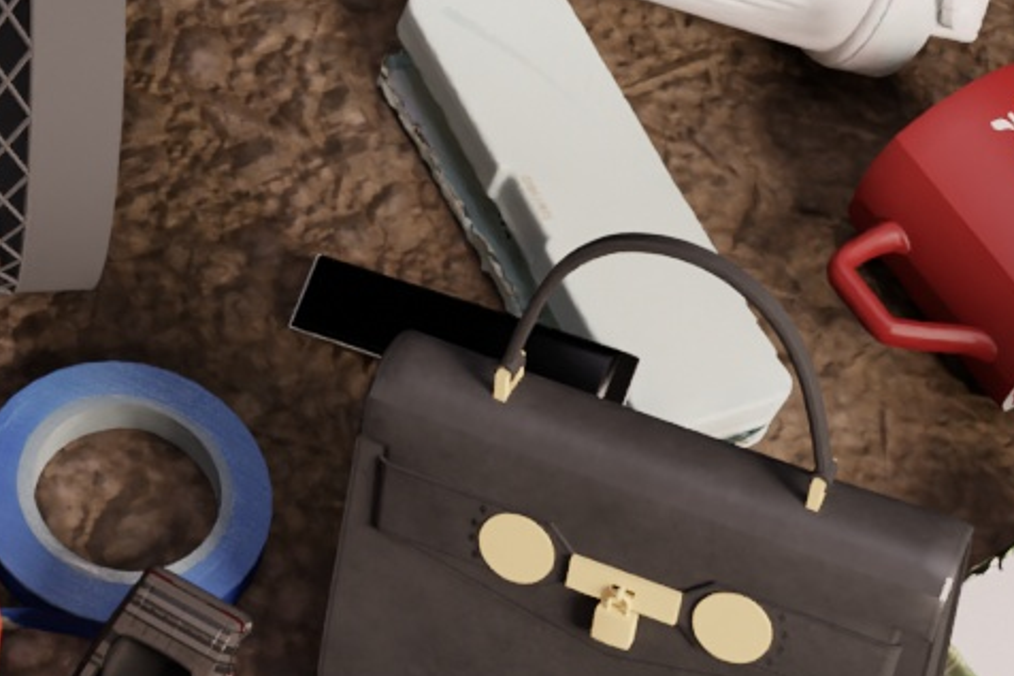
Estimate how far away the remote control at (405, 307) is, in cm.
65.9
